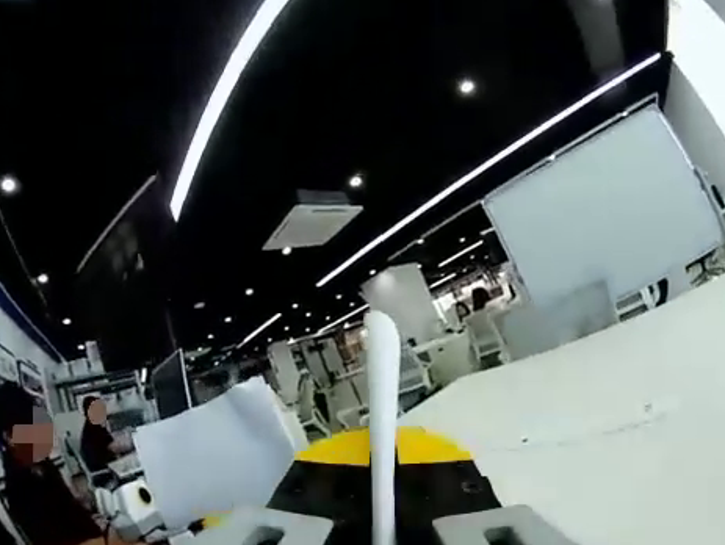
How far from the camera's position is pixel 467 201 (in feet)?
15.97

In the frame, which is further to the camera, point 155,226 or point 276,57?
point 276,57

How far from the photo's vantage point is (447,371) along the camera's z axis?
3530mm

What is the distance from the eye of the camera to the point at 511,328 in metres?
1.14

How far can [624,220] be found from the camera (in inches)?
36.87

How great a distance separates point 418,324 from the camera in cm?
485.5

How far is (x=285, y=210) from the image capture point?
3424 mm

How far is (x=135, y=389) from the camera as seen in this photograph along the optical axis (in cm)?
366.0

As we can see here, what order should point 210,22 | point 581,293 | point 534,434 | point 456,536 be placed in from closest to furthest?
point 456,536 < point 534,434 < point 581,293 < point 210,22

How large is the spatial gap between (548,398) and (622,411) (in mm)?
220

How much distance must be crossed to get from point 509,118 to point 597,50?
144.0 cm

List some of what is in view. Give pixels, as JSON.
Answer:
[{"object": "white table", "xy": [697, 433]}]

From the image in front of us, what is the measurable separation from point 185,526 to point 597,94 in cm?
483.6

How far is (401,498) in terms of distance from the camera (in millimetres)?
63

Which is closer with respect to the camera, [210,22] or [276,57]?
[210,22]

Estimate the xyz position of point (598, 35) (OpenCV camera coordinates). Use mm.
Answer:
(2365, -2490, 2049)

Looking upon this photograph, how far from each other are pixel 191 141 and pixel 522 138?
3.76 m

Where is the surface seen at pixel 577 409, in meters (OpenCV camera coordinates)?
(0.350, 0.226, 0.425)
